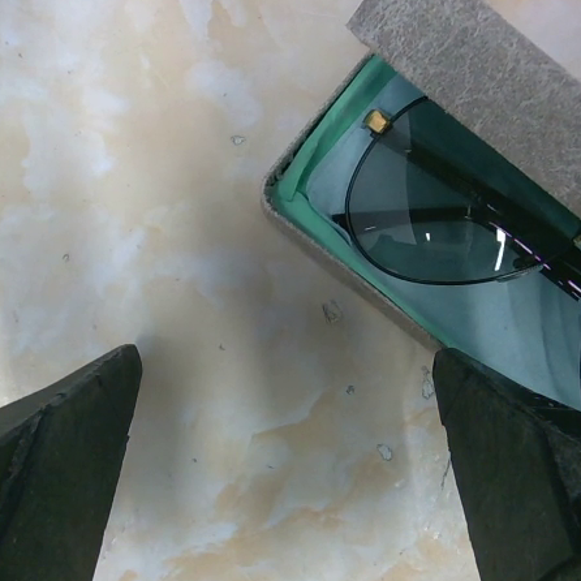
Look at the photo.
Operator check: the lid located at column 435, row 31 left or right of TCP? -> right
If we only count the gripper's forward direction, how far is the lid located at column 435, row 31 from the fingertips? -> 1.6 centimeters
